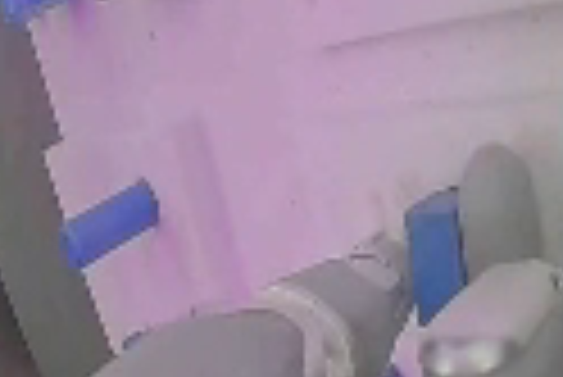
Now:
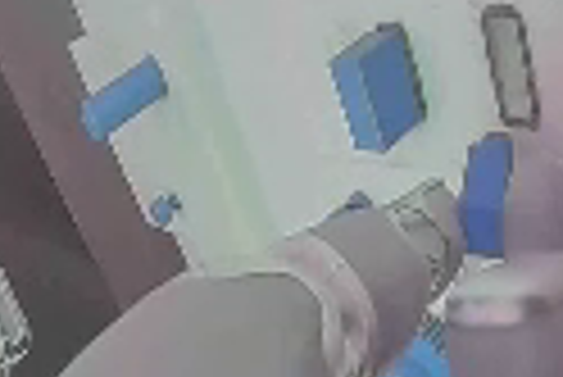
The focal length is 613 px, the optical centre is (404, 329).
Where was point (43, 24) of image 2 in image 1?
[16, 128]
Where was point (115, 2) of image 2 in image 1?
[106, 115]
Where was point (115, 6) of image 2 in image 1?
[105, 120]
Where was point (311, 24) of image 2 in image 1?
[358, 174]
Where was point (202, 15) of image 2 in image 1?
[212, 146]
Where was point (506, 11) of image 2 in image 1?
out of view
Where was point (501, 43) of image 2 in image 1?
out of view
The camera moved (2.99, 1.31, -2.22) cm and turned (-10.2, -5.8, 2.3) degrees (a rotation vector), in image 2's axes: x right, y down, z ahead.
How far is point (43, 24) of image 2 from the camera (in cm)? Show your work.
In image 1: (16, 128)
Lens distortion: too large to triangulate
Estimated depth ≈ 40.2 cm
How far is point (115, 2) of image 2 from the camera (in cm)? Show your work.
In image 1: (106, 115)
Lens distortion: too large to triangulate
Estimated depth ≈ 27.3 cm
